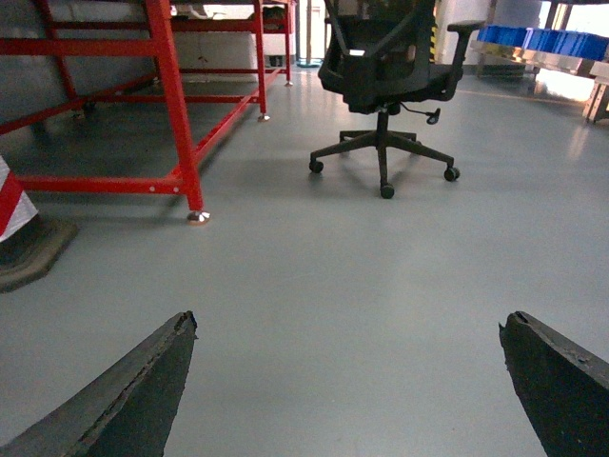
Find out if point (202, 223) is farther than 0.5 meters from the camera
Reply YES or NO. YES
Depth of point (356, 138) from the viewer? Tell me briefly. About 1.70 meters.
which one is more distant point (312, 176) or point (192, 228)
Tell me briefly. Point (312, 176) is further away.
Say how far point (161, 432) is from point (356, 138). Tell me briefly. Looks like 1.70 meters.
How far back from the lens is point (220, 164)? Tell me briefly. It's 1.83 meters away.
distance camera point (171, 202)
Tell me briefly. Estimated at 1.48 meters.
